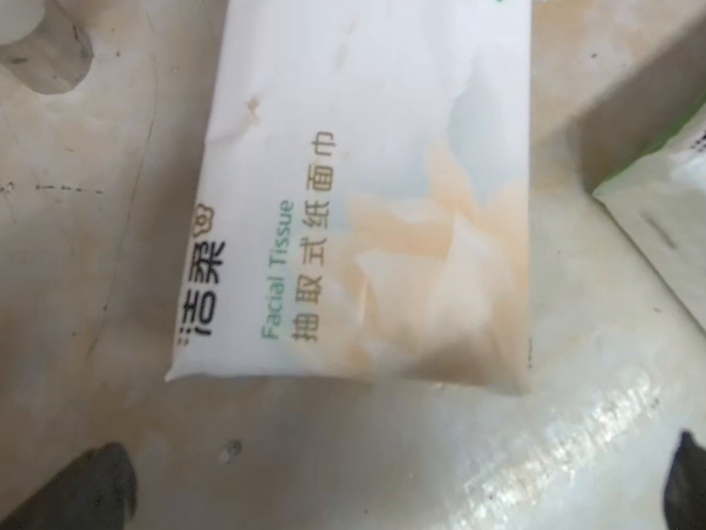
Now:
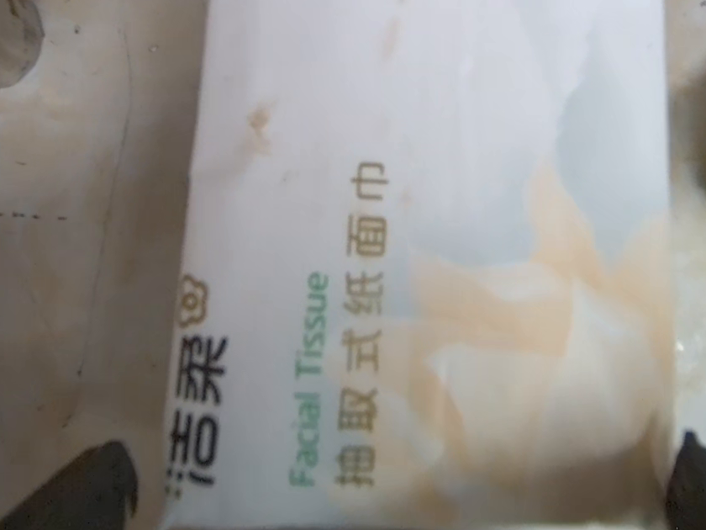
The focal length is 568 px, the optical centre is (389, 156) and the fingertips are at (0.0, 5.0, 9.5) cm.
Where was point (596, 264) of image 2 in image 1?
[471, 204]
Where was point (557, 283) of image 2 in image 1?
[444, 213]
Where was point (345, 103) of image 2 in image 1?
[309, 95]
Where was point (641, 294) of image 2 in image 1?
[504, 230]
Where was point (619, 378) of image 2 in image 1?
[485, 280]
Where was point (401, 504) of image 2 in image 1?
[335, 355]
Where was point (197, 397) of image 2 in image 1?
[203, 280]
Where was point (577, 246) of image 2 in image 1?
[459, 191]
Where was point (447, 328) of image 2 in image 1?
[370, 238]
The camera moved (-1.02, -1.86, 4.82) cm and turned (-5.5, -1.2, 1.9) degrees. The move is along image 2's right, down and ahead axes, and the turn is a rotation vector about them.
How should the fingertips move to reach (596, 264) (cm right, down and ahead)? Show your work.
Match in image 1: (471, 204)
Lens distortion: small
Without the rotation = (471, 204) rotated by (5.5, 1.2, -1.9) degrees = (484, 146)
Disparity in y = 146 - 264 = -118 px
Pixels from centre = 146 - 156 = -10 px
Depth = (focal length * move down - pixels from centre * move ahead) / disparity = (568 * (-1.86) - (-10) * 4.82) / (-118) = (-1056.48 - (-48.2)) / (-118) = -1008.28 / (-118) = 8.5 cm
Right of the camera = (x - centre x) * depth / focal length = (596 - 389) * 8.5 / 568 = 3.1 cm
Down from the camera = (y - centre y) * depth / focal length = (264 - 156) * 8.5 / 568 = 1.6 cm
Offset = (right, down, depth) - fingertips = (3.1, 1.6, 8.5) - (0.0, 5.0, 9.5) = (3.1, -3.4, -1.0) cm
Between the fingers? no
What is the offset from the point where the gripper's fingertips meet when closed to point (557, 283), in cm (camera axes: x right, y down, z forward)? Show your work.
Match in image 1: (444, 213)
Lens distortion: small
Without the rotation = (444, 213) rotated by (5.5, 1.2, -1.9) degrees = (457, 156)
Disparity in y = 156 - 283 = -127 px
Pixels from centre = 156 - 156 = 0 px
Depth = (focal length * move down - pixels from centre * move ahead) / disparity = (568 * (-1.86) - 0 * 4.82) / (-127) = (-1056.48 - 0) / (-127) = -1056.48 / (-127) = 8.3 cm
Right of the camera = (x - centre x) * depth / focal length = (557 - 389) * 8.3 / 568 = 2.5 cm
Down from the camera = (y - centre y) * depth / focal length = (283 - 156) * 8.3 / 568 = 1.9 cm
Offset = (right, down, depth) - fingertips = (2.5, 1.9, 8.3) - (0.0, 5.0, 9.5) = (2.5, -3.1, -1.2) cm
Between the fingers? no
